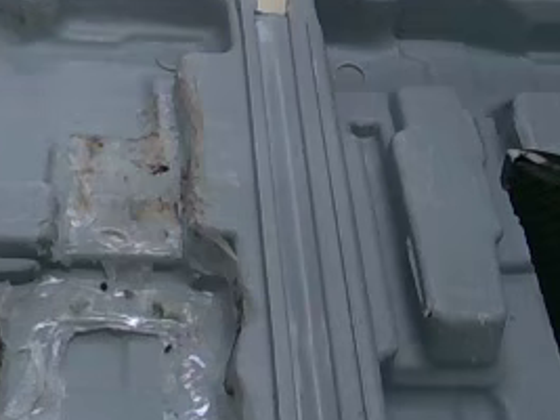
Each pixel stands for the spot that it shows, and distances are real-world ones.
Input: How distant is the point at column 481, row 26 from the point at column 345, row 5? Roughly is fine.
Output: 4 centimetres
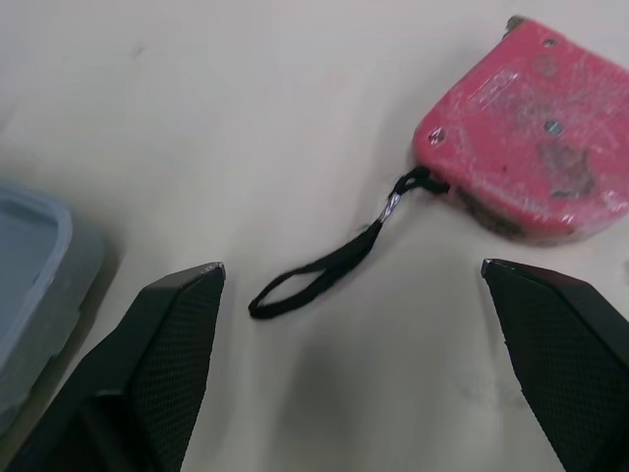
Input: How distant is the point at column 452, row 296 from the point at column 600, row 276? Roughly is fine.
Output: 4 centimetres
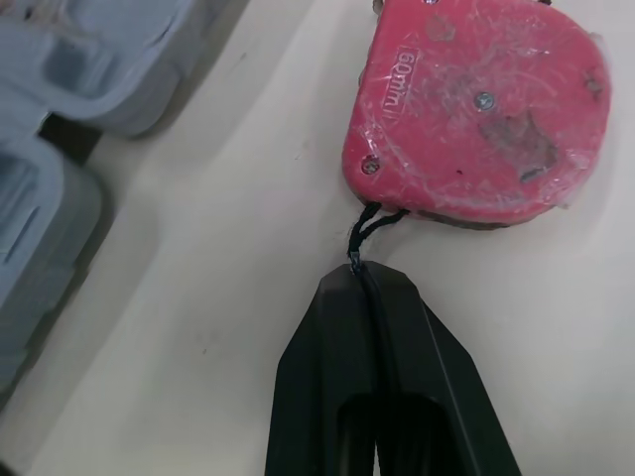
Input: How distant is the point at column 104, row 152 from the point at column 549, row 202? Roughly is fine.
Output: 12 centimetres
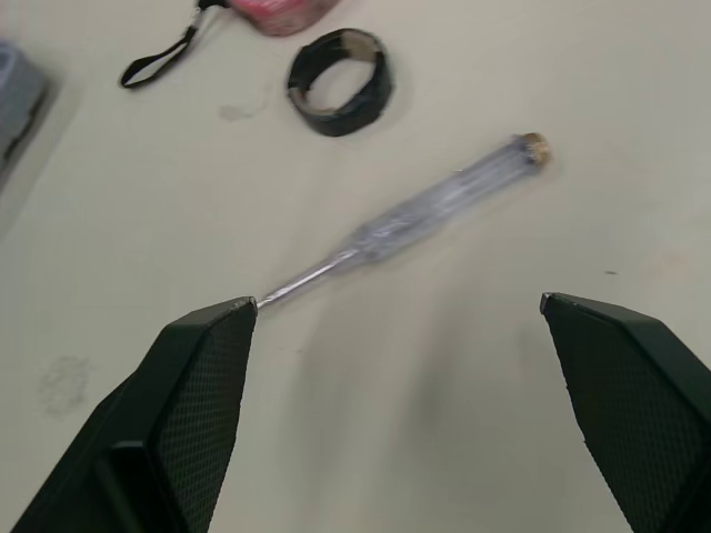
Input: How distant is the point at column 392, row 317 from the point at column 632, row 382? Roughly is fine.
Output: 8 centimetres
